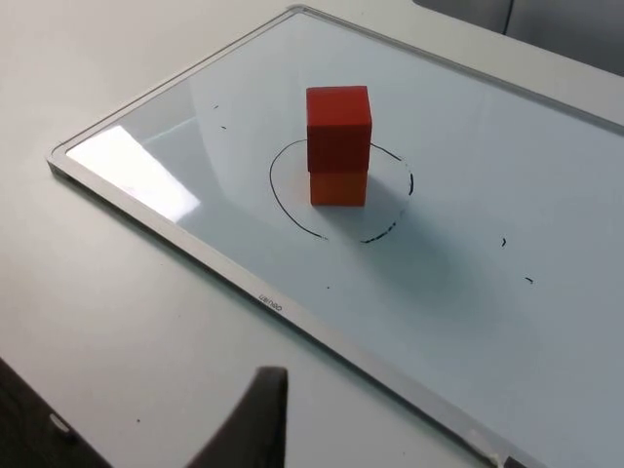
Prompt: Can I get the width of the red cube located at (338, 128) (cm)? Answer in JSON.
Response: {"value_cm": 4.8}

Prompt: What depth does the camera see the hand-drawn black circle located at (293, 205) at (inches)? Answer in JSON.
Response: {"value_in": 21.0}

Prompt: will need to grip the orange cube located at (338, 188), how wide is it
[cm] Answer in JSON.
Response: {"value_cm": 4.7}

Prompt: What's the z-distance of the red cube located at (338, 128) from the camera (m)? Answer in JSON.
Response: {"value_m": 0.451}

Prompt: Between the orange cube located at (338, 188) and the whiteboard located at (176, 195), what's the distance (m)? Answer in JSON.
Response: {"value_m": 0.151}

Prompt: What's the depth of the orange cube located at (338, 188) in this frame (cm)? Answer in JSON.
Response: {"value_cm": 51.0}

